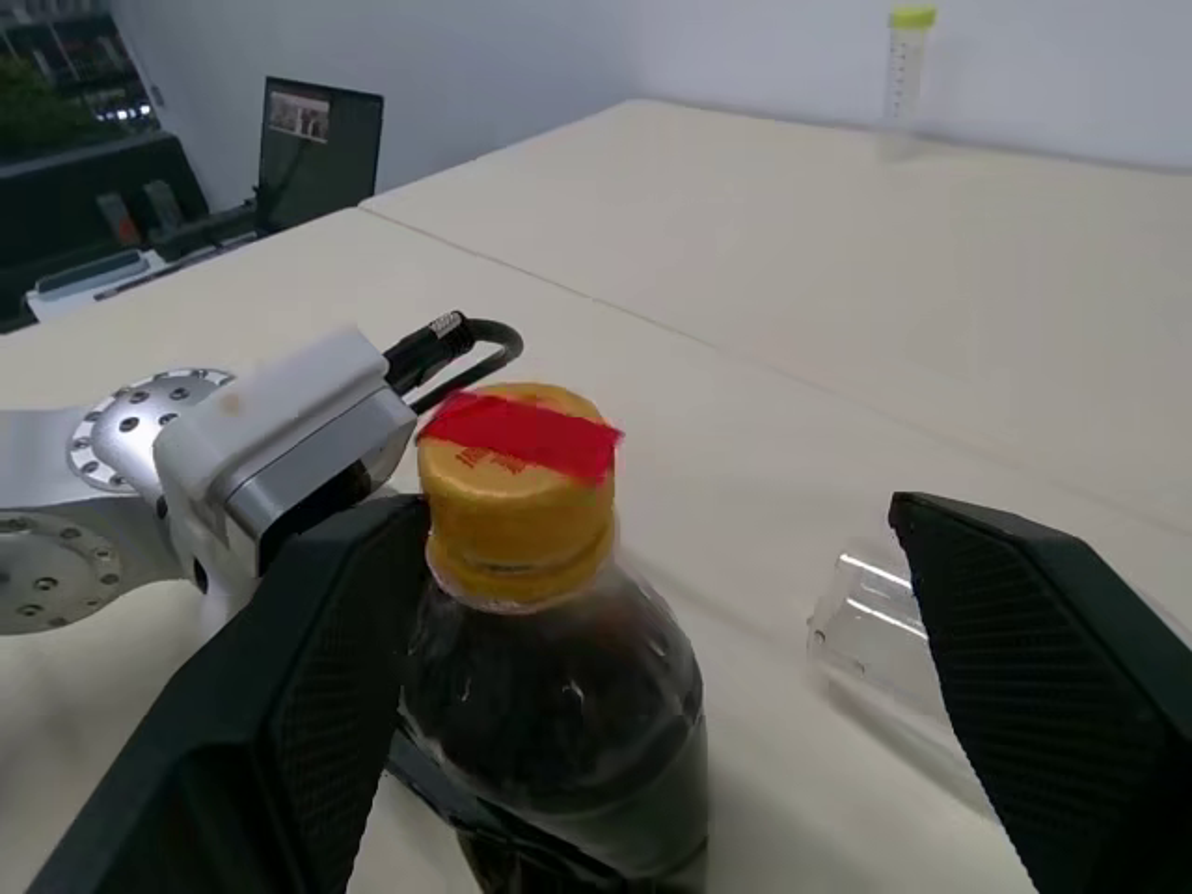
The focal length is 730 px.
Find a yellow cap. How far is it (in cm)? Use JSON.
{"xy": [516, 488], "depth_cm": 9.1}
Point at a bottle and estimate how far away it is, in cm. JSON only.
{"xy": [550, 699], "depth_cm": 11.1}
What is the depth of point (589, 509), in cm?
9.5
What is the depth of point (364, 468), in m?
0.15
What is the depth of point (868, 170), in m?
0.59
